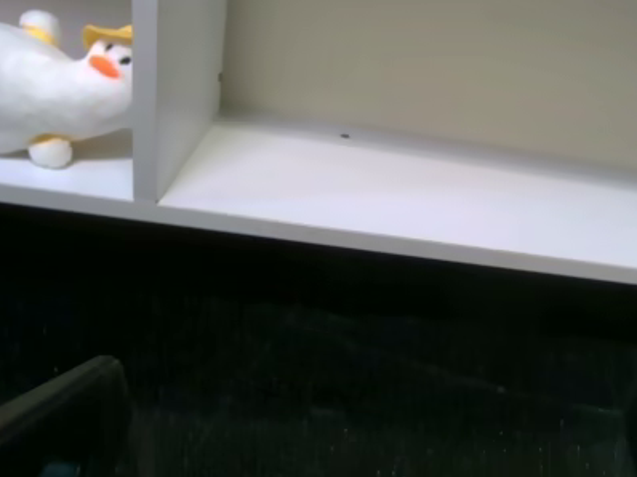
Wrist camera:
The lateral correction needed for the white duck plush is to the left.
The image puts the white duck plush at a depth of 27.6 centimetres.
